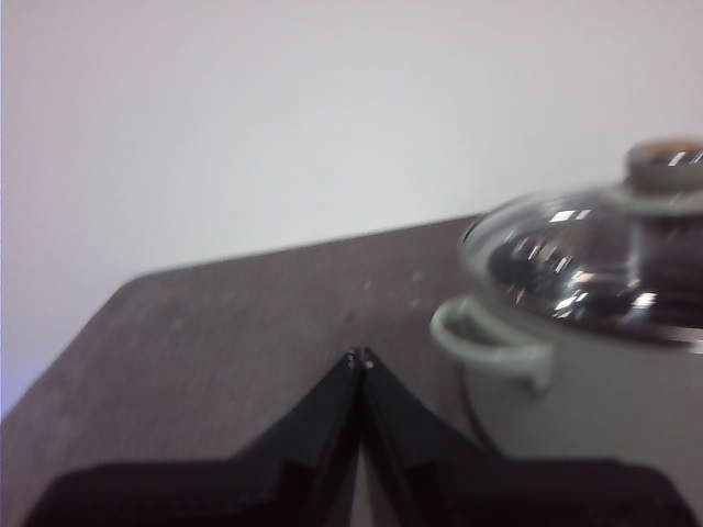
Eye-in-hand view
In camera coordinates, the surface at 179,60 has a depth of 0.704 m.
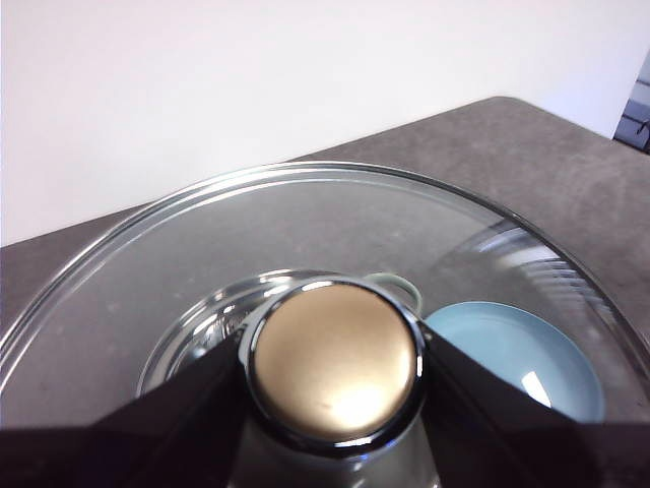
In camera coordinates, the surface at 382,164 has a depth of 0.869 m.
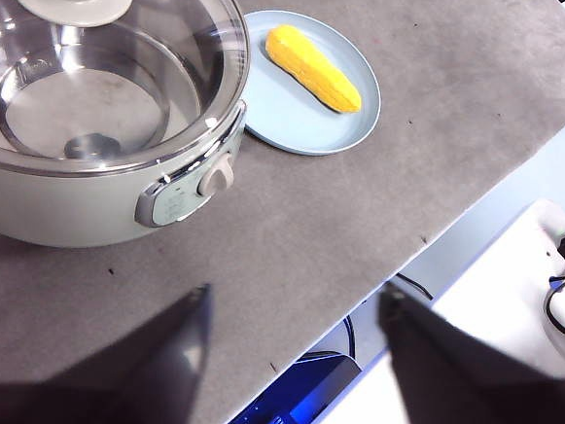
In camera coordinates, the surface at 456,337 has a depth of 0.094 m.
